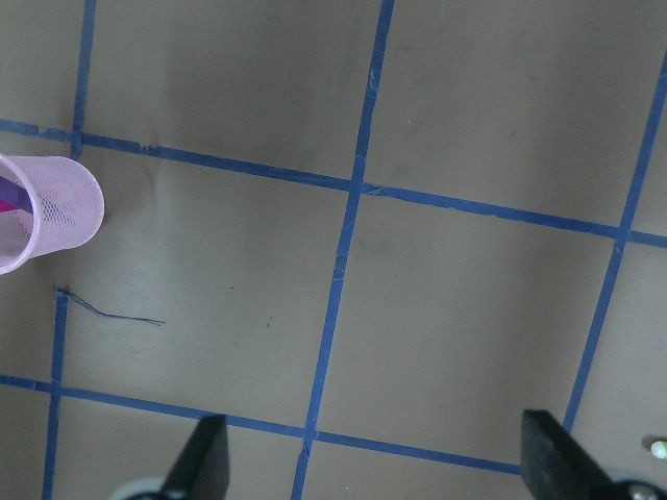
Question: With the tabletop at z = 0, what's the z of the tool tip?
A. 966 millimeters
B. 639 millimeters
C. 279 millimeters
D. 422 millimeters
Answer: C

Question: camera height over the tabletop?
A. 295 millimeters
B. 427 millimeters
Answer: B

